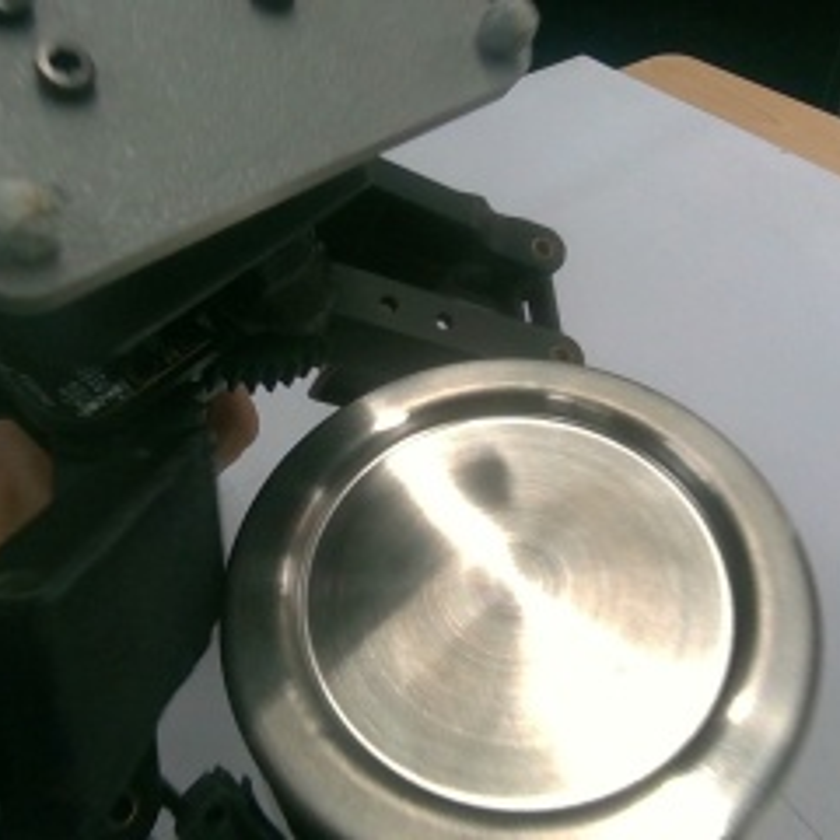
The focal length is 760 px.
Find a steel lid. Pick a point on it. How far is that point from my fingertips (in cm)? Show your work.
Where the fingertips would meet: at (531, 463), depth: about 11.2 cm
Steel lid: at (519, 645), depth: about 9.4 cm
Forward = object depth - fingertip depth = 9.4 - 11.2 = -1.8 cm
Right of the fingertips: about -0.3 cm
Down from the fingertips: about 2.1 cm
Total distance = sqrt(forward^2 + right^2 + down^2) = sqrt((-1.8)^2 + (-0.3)^2 + 2.1^2) = 2.8 cm
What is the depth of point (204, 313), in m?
0.095
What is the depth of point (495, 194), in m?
0.461
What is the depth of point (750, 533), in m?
0.100
